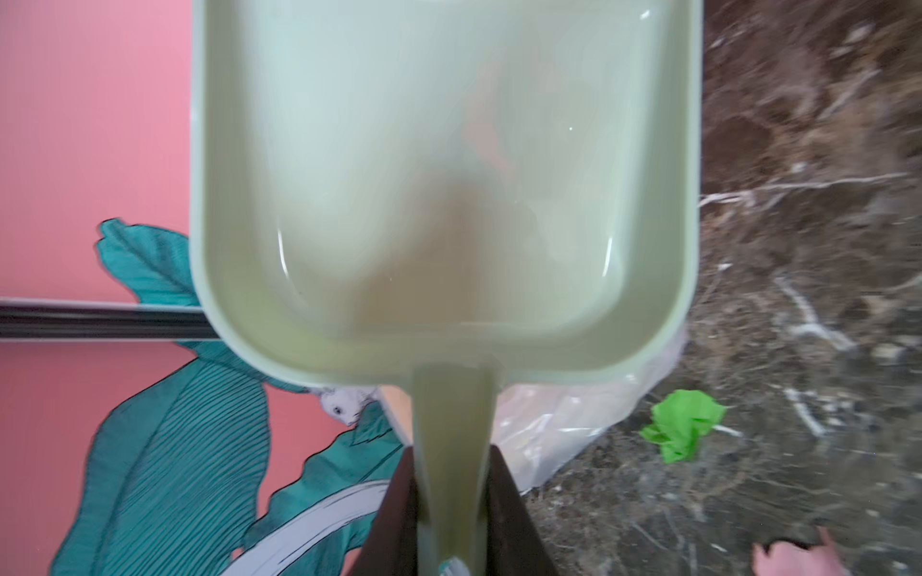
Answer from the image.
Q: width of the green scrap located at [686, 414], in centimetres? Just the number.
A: 5.6
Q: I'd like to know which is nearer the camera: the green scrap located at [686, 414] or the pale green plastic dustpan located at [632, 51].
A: pale green plastic dustpan
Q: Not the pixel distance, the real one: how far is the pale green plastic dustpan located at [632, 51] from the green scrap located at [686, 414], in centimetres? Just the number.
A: 37.1
